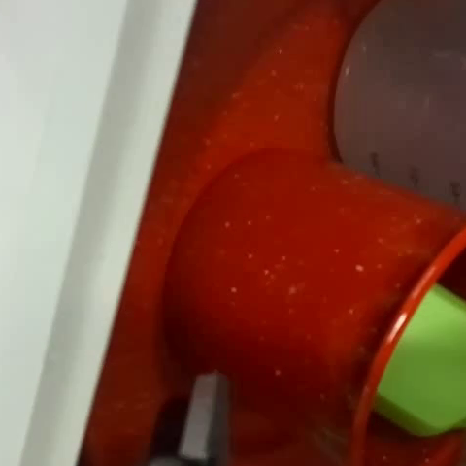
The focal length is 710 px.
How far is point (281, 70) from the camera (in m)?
0.217
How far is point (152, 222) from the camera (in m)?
0.203
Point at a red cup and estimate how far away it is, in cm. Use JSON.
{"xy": [315, 251], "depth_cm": 19.1}
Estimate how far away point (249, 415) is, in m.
0.271
